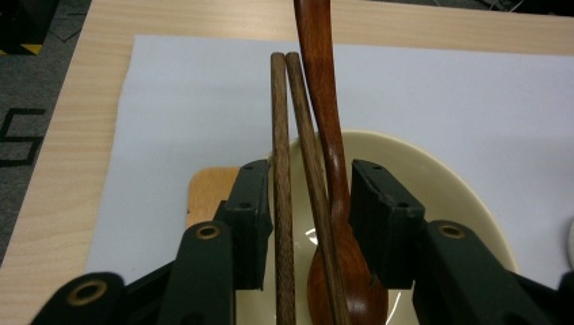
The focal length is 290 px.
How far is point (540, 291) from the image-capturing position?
0.197 ft

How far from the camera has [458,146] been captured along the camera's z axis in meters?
0.229

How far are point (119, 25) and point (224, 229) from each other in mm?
278

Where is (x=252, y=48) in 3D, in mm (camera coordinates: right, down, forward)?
(-29, -97, 247)

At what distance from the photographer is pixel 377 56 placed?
263mm

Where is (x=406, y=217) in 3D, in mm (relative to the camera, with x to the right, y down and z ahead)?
(30, 13, 72)

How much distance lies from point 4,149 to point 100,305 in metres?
1.107

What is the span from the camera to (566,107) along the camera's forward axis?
0.874ft

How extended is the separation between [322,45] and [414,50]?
0.622 feet

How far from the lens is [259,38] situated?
0.918 ft

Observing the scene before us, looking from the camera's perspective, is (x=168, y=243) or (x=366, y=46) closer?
(x=168, y=243)

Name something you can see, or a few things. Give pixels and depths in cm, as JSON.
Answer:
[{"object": "wooden spoon", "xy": [325, 136], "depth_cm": 12.8}, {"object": "small bowl", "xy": [447, 197], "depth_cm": 13.7}]

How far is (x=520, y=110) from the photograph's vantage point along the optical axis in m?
0.257

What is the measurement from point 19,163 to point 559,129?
1147mm

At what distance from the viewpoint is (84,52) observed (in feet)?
0.808

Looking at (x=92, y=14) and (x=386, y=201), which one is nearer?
(x=386, y=201)

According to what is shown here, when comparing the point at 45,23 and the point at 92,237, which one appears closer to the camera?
the point at 92,237

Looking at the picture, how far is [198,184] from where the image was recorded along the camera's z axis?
0.597 feet
